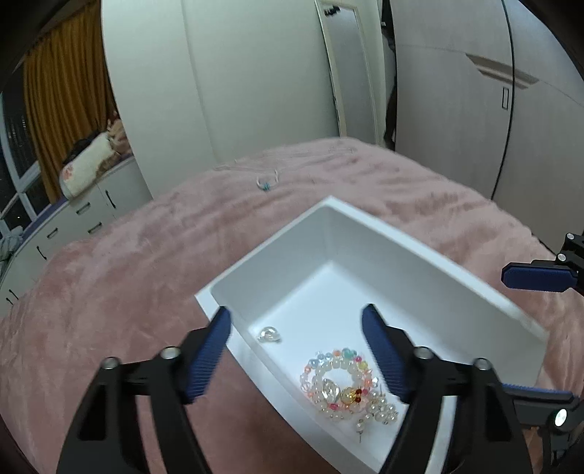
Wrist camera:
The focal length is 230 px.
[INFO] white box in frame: yes
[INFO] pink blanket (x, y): (128, 284)
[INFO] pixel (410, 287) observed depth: 21.0 cm
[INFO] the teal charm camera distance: 44.7 cm
